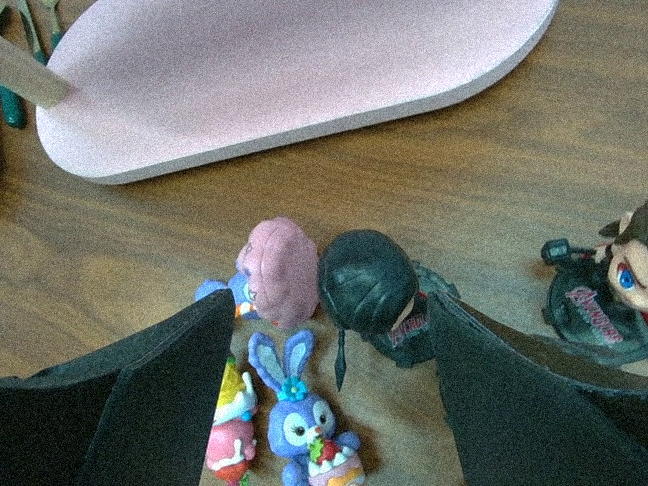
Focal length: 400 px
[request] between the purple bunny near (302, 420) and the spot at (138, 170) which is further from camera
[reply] The spot at (138, 170).
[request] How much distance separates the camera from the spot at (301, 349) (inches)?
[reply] 8.6 inches.
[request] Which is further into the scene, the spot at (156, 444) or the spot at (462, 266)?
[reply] The spot at (462, 266).
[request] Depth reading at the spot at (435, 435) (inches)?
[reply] 8.1 inches.
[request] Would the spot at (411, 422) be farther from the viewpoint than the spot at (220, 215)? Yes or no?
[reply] No.
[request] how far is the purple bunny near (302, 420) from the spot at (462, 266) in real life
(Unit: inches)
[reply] 4.7 inches.
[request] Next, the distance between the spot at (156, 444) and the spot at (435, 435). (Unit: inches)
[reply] 6.4 inches.
